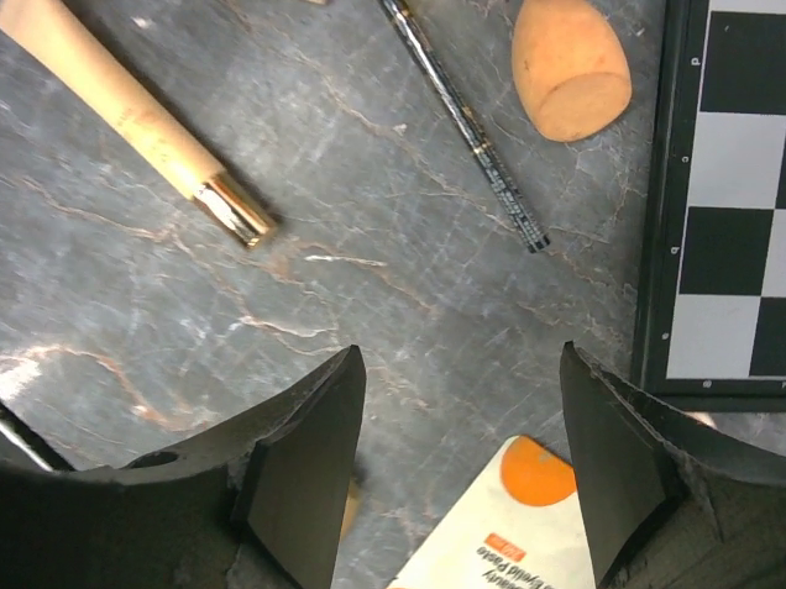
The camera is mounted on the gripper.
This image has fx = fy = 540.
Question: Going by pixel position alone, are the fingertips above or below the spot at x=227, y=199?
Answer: In the frame, the fingertips are below the spot at x=227, y=199.

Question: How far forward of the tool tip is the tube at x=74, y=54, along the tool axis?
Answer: Roughly 11.0 cm.

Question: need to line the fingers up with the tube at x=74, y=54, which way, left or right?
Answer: My answer: left.

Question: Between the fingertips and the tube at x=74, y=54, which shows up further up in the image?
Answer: The tube at x=74, y=54 is further up in the image.

